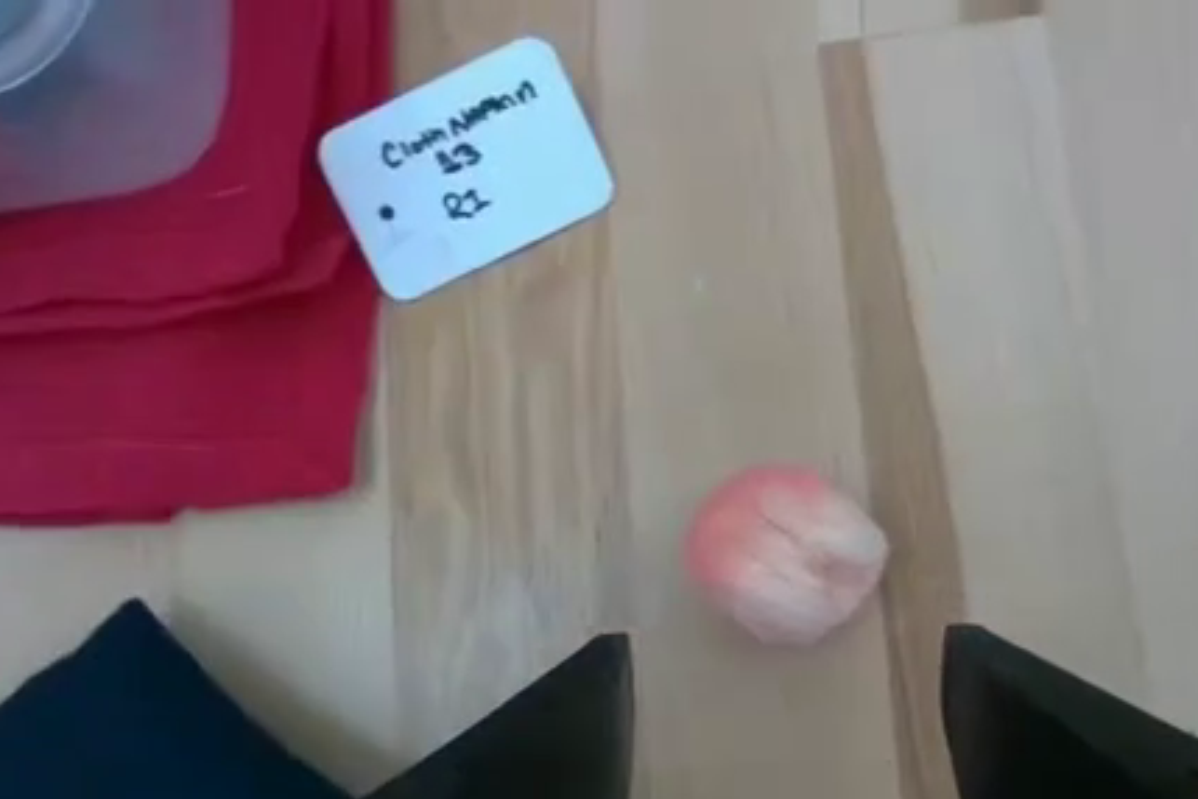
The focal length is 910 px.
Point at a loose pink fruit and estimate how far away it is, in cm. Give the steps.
Position in the image: (786, 548)
Opposite edges: (705, 497), (859, 607)
Apparent span = sqrt((859 - 705)**2 + (607 - 497)**2) = 189 px
Physical span ~ 3.1 cm
Distance from the camera = focal length * physical span / apparent span = 910 * 3.1 / 189 = 14.9 cm
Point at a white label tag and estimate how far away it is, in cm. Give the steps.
Position in the image: (467, 163)
Opposite edges: (349, 225), (584, 114)
Apparent span = sqrt((584 - 349)**2 + (225 - 114)**2) = 260 px
Physical span ~ 5.1 cm
Distance from the camera = focal length * physical span / apparent span = 910 * 5.1 / 260 = 17.9 cm
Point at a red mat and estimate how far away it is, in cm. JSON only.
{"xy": [48, 364], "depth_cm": 18.0}
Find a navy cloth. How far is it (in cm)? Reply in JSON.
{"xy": [90, 741], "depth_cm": 15.8}
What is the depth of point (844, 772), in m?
0.158
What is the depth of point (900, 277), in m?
0.171
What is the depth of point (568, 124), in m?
0.177
